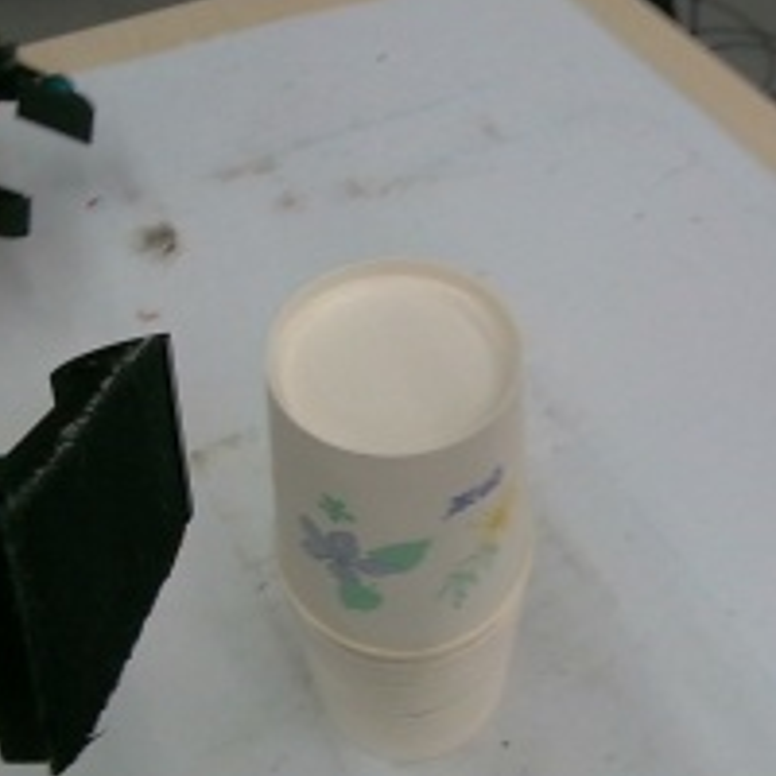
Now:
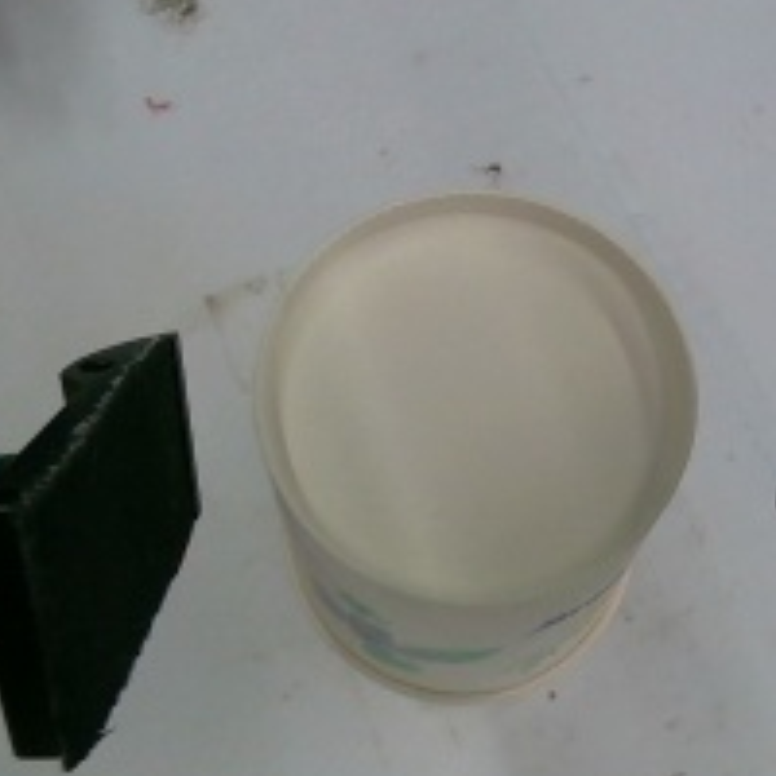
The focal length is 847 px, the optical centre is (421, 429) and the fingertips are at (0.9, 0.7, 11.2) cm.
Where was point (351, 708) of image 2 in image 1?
[330, 773]
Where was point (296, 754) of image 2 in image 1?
out of view
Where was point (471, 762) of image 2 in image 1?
out of view
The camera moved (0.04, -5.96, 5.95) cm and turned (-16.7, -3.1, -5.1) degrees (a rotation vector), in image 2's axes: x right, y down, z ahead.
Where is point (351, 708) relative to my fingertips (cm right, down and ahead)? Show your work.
Same point in image 1: (330, 773)
Lens distortion: small
With the camera's turn undone = (330, 773) rotated by (16.7, 3.1, 5.1) degrees = (364, 502)
Shift in y = 502 - 708 = -206 px
Pixels from centre = 502 - 429 = 73 px
Depth = (focal length * move down - pixels from centre * move ahead) / shift = (847 * (-5.96) - 73 * 5.95) / (-206) = (-5048.12 - 434.35) / (-206) = -5482.47 / (-206) = 26.6 cm
Right of the camera = (x - centre x) * depth / focal length = (351 - 421) * 26.6 / 847 = -2.2 cm
Down from the camera = (y - centre y) * depth / focal length = (708 - 429) * 26.6 / 847 = 8.8 cm
From the fingertips = (right, down, depth) - fingertips = (-2.2, 8.8, 26.6) - (0.9, 0.7, 11.2) = (-3.1, 8.1, 15.4) cm
If I closed now, would that point be between the fingertips? no
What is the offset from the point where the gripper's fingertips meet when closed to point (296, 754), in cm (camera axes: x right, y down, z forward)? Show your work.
Same point in image 1: out of view, so can't triangulate
Estimated depth ≈ 26.1 cm
Right of the camera = (x - centre x) * depth / focal length = (296 - 421) * 26.1 / 847 = -3.9 cm
Down from the camera = (y - centre y) * depth / focal length = (754 - 429) * 26.1 / 847 = 10.0 cm
From the fingertips = (right, down, depth) - fingertips = (-3.9, 10.0, 26.1) - (0.9, 0.7, 11.2) = (-4.8, 9.3, 14.9) cm
If I closed now, would that point be between the fingertips? no
